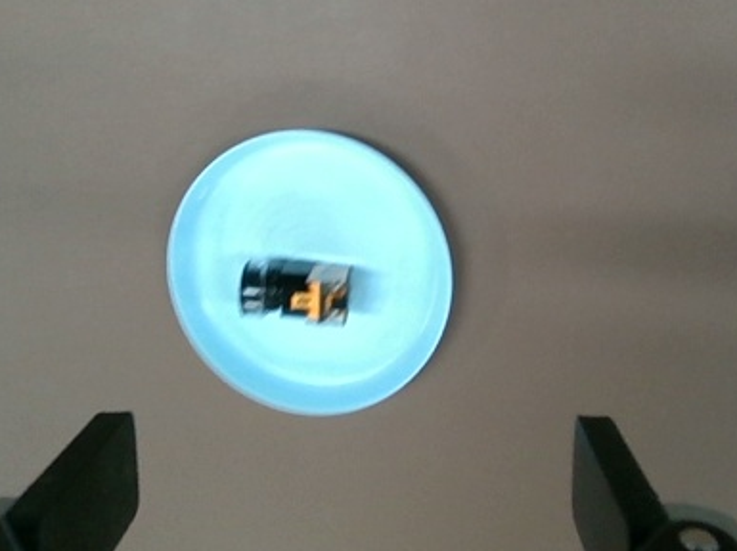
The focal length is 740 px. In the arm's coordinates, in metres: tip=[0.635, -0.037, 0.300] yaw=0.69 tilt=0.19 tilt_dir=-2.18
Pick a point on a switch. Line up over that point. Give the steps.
Switch: at (297, 289)
Where the gripper would land: (473, 209)
Gap right in the image ≈ -0.104 m
Gap up in the image ≈ -0.045 m
Image right, in the arm's axes = (cos(yaw), sin(yaw)) = (cos(0.69), sin(0.69)) = (0.771, 0.637)
Image up, in the arm's axes = (-sin(yaw), cos(yaw)) = (-0.637, 0.771)
Move = gap right · image right + gap up · image up = -0.104 · (0.771, 0.637) + (-0.045) · (-0.637, 0.771) = (-0.052, -0.101) m
New position = tip + move = (0.635, -0.037) + (-0.052, -0.101) = (0.583, -0.138) m
Length of the move = √((-0.052)² + (-0.101)²) = 0.114 m
Lined up to begin with (within 0.02 m)? 0.114 ≥ 0.02, so no
